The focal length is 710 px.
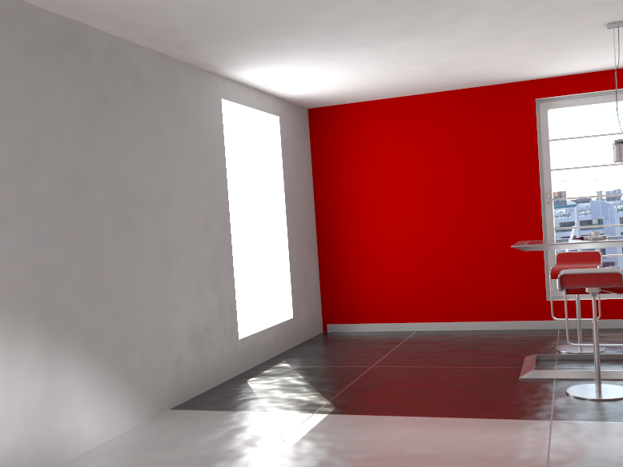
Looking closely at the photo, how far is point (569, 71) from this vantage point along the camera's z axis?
7082 mm

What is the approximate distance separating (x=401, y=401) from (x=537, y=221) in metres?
3.35

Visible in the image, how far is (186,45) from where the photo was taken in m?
5.14

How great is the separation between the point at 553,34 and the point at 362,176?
9.68ft

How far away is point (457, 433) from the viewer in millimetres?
4049

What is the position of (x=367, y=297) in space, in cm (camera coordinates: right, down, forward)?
(64, 73, 807)

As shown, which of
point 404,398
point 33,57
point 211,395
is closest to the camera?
point 33,57

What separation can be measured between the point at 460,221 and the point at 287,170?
1945mm

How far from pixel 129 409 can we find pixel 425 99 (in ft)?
15.6

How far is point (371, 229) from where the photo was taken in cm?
803

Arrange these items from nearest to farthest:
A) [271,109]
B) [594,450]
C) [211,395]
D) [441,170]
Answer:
1. [594,450]
2. [211,395]
3. [271,109]
4. [441,170]

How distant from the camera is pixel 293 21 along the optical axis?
4706 mm

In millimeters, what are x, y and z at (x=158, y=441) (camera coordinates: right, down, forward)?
(-933, 1271, 4311)

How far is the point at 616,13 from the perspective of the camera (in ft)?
16.6

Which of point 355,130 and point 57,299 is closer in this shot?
point 57,299

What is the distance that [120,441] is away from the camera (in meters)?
4.37

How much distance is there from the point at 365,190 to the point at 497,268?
169 centimetres

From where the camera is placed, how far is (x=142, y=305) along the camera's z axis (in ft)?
15.9

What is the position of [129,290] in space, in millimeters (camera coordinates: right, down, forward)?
(-1210, 381, 4707)

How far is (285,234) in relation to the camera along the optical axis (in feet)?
24.3

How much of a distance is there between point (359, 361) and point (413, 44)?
278 centimetres

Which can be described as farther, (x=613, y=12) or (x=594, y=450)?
(x=613, y=12)
